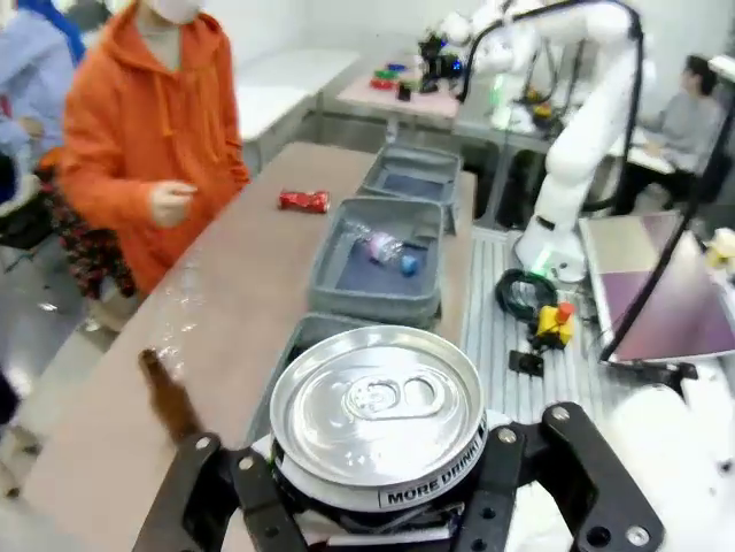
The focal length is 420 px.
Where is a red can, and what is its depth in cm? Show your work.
Location: (312, 201)
Opposite edges: (279, 202), (329, 202)
Span in the image = 329 − 279 = 50 px
True span ≈ 12.0 cm
Distance = focal length × true span / span in the image = 420 × 12.0 / 50 = 100.8 cm
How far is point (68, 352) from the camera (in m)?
1.481
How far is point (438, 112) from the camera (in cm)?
187.9
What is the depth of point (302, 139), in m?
3.301
